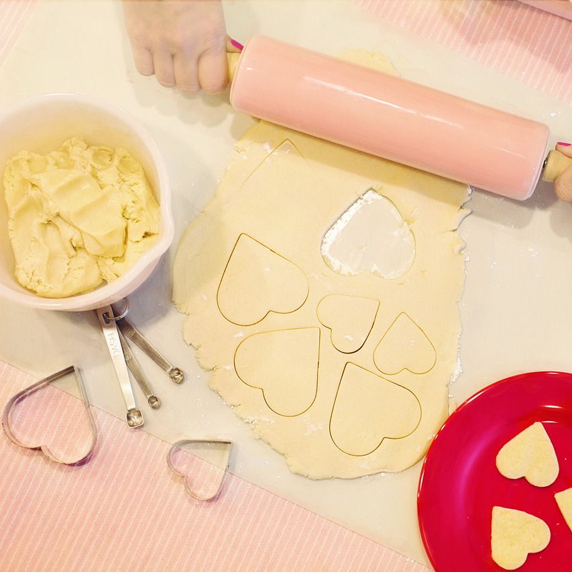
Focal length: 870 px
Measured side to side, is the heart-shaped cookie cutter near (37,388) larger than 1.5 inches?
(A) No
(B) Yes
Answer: B
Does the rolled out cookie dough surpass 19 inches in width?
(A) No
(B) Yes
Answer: A
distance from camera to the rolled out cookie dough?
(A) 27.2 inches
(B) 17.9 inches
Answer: A
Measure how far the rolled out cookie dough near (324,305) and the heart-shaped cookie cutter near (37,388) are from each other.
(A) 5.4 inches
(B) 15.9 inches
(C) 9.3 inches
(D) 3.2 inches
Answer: C
